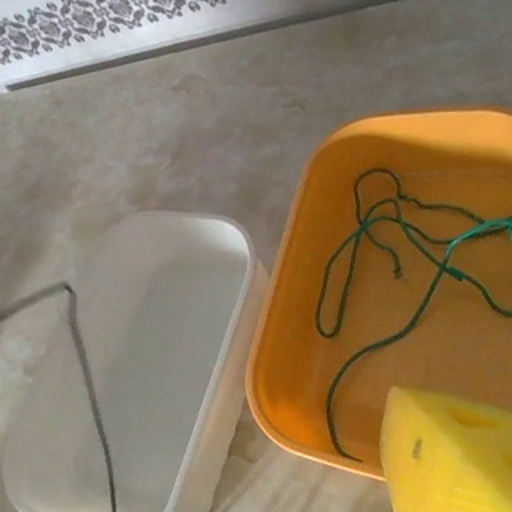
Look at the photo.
Would you need to slide right to line up with the orange bin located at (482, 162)? Yes or no?
Answer:
Yes.
What's the camera's distance to the orange bin? [cm]
Answer:
44.5 cm, roughly.
